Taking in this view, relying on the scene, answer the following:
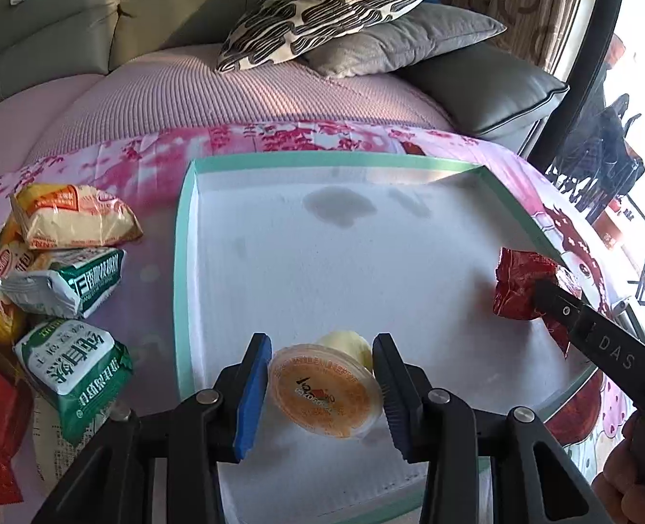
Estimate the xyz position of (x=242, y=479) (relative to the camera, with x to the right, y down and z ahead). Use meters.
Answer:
(-0.036, 0.098, 0.103)

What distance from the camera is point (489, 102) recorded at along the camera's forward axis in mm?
411

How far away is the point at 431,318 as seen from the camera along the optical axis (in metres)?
0.176

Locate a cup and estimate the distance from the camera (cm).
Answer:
[324, 392], 9.8 cm

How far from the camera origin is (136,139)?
0.834 feet

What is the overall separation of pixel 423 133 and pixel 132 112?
0.391 metres

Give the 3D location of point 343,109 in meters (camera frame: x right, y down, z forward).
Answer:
(0.030, -0.213, 0.372)

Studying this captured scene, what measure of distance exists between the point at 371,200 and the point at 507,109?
41.1 cm

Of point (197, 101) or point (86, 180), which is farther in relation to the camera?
point (197, 101)

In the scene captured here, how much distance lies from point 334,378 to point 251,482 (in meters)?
0.070

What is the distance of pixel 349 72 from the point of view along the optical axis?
0.416 m

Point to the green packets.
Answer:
(72, 375)

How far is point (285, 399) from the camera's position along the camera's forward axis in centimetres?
10.7

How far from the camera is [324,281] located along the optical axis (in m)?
0.180

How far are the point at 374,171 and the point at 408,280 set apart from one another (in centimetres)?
10.7

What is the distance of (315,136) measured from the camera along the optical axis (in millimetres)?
291

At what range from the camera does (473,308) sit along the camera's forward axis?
7.35 inches

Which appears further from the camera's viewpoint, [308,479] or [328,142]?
[328,142]

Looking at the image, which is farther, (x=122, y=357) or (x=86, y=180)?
(x=86, y=180)
